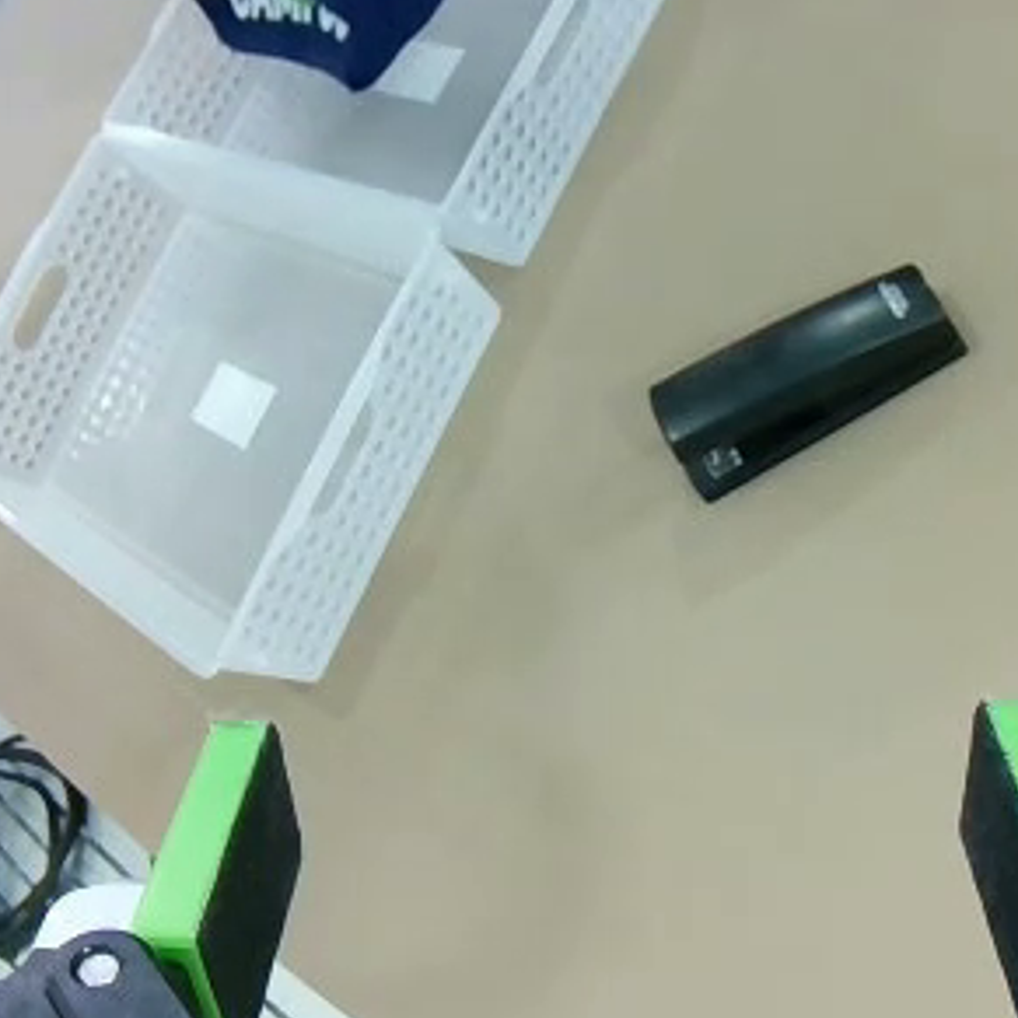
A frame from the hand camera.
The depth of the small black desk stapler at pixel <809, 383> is 18.0 inches.
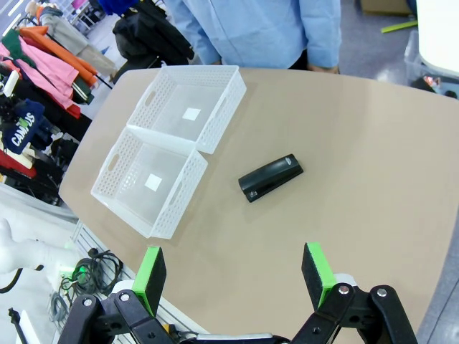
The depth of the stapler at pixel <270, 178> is 18.0 inches.
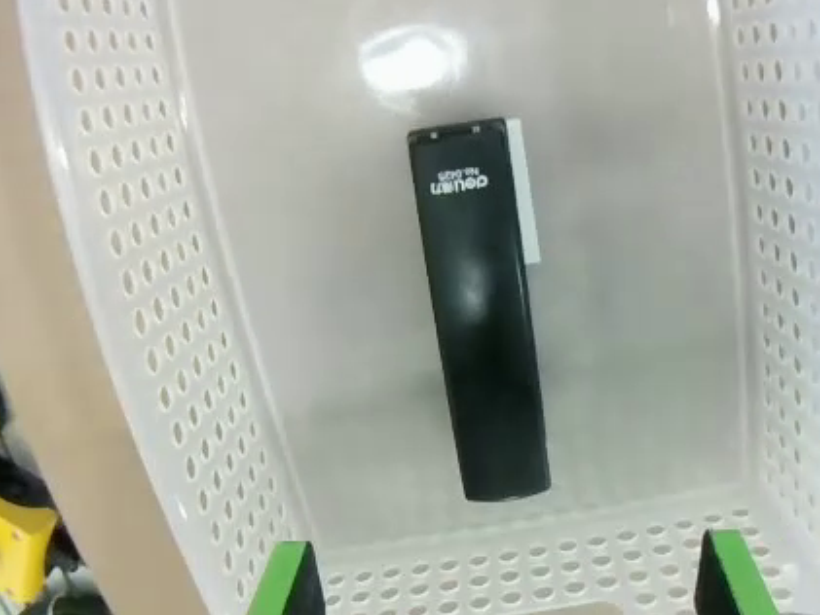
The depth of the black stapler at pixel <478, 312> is 8.2 inches.
